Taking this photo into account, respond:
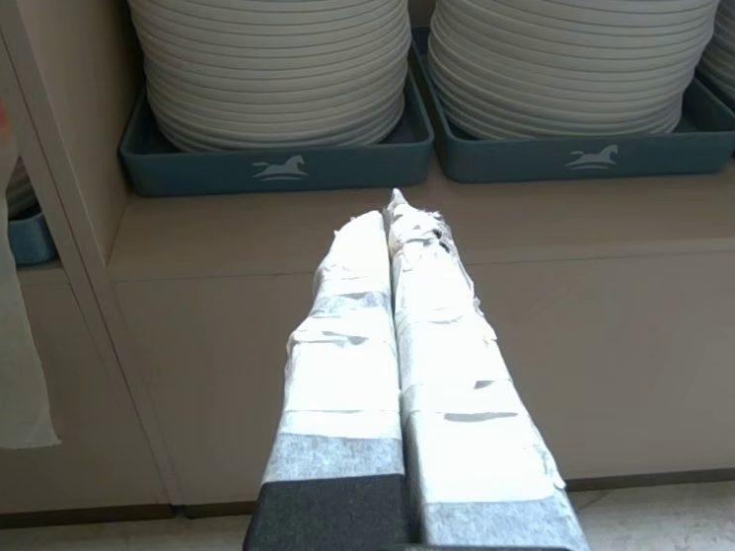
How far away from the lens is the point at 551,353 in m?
0.577

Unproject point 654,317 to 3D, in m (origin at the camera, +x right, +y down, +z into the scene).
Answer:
(0.245, 0.036, 0.556)

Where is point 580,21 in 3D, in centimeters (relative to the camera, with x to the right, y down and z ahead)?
(15.8, -19.0, 47.5)

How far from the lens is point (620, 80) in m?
0.505

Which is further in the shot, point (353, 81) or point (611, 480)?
point (611, 480)

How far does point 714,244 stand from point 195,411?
466 mm

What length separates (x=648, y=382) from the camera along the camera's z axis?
62.2cm

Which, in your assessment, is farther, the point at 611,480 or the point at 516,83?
the point at 611,480

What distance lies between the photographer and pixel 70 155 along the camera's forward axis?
0.406m

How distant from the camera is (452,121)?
0.576 meters

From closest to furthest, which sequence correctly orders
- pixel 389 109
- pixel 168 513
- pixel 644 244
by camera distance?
pixel 644 244 → pixel 389 109 → pixel 168 513

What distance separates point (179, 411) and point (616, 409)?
429 millimetres

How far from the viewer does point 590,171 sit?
1.787ft

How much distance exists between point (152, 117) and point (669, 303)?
0.477 metres

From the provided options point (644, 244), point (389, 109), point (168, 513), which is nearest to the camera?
point (644, 244)

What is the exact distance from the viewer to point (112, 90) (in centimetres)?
49.0

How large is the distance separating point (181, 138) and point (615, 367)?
443 mm

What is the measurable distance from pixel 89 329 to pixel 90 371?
0.054 metres

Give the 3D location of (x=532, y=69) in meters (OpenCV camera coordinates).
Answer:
(0.130, -0.164, 0.507)

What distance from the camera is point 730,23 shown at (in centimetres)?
57.4

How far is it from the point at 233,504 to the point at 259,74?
1.608 feet

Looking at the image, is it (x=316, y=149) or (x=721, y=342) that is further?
(x=721, y=342)

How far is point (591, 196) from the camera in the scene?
1.756 feet
